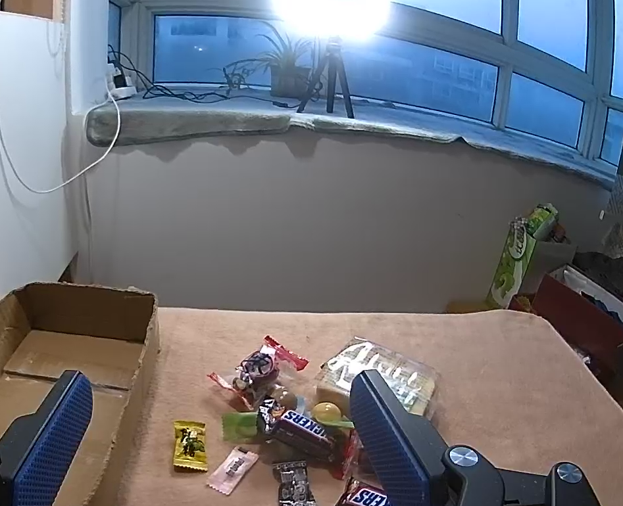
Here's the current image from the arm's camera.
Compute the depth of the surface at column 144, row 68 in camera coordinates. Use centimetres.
132.5 centimetres.
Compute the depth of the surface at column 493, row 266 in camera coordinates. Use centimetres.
109.3 centimetres.
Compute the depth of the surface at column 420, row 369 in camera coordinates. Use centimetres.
38.0 centimetres.
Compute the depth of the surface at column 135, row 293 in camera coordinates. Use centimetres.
37.8 centimetres.
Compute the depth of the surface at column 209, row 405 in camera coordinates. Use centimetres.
34.5 centimetres.
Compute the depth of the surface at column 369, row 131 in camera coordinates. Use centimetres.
85.4 centimetres.
